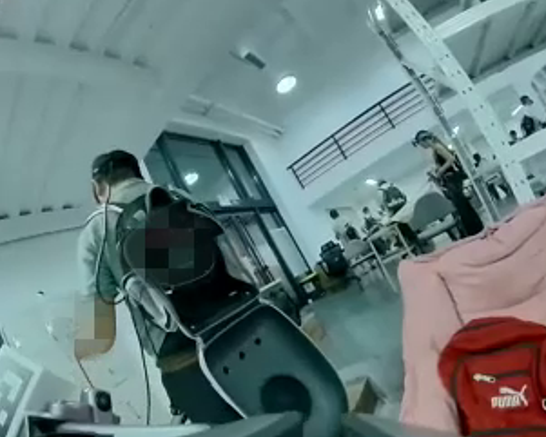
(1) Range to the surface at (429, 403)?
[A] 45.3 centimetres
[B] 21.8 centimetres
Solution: A
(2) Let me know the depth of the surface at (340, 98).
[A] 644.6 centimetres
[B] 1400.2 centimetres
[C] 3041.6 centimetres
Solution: A
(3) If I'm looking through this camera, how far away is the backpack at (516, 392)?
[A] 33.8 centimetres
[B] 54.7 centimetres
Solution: A
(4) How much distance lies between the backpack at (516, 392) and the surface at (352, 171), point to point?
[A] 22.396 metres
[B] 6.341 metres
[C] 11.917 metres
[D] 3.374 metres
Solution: B
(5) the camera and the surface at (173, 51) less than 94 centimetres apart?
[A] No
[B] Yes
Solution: A
